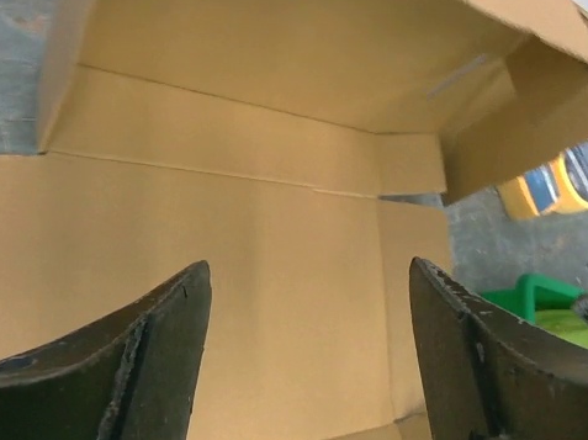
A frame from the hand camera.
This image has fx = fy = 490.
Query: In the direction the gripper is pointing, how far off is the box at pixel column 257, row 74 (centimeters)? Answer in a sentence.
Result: Along where the gripper points, the separation between its tips and the box at pixel column 257, row 74 is 19.1 cm.
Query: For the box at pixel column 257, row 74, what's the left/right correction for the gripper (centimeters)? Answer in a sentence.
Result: The left/right gap between the gripper fingers and the box at pixel column 257, row 74 measures 3.5 cm to the left.
